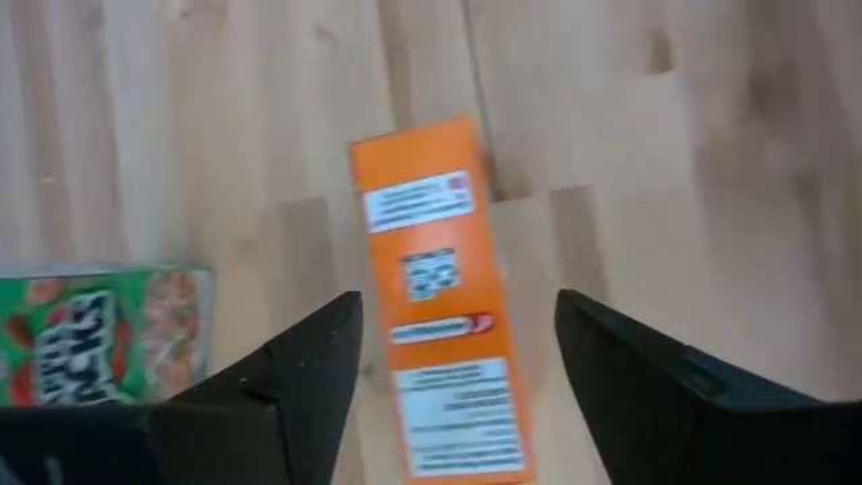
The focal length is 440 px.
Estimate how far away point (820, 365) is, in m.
0.178
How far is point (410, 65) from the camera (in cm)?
22.4
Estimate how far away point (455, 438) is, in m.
0.139
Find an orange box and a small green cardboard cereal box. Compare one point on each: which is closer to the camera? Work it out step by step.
Orange box: pixel (418, 170), depth ≈ 14.2 cm
Small green cardboard cereal box: pixel (105, 329), depth ≈ 18.7 cm
Depths: 14.2 < 18.7
Closer: orange box
